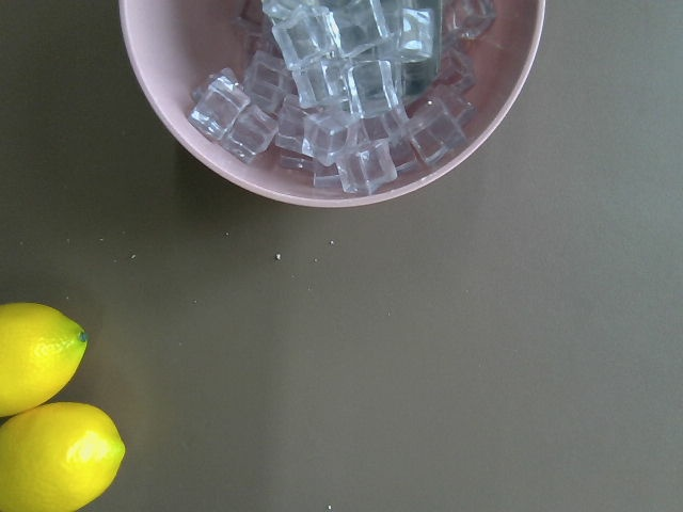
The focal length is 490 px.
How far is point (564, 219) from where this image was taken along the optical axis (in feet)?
1.080

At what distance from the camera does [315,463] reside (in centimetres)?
34.1

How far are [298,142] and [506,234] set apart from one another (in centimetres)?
15.4

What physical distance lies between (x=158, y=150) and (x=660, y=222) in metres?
0.339

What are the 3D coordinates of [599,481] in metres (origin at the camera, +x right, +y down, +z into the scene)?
(0.176, 0.156, 0.337)

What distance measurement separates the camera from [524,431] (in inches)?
13.26

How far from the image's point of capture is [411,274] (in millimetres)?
333

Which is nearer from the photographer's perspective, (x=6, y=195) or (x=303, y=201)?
(x=303, y=201)

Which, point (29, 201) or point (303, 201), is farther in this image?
point (29, 201)

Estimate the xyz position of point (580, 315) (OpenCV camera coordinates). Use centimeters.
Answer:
(16.0, 4.1, 33.2)

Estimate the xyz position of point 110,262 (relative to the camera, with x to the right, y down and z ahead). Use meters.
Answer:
(-0.158, 0.006, 0.336)

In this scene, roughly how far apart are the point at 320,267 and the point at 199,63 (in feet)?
0.479

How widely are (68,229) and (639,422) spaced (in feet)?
1.346

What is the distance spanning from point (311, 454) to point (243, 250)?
5.86 inches

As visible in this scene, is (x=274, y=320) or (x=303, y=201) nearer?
(x=303, y=201)

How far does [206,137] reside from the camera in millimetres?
263

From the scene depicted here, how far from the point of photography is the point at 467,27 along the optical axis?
275mm

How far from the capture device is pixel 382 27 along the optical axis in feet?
0.771

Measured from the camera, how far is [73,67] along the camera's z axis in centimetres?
33.1

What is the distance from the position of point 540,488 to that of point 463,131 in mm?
251

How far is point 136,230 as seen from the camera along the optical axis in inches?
13.19
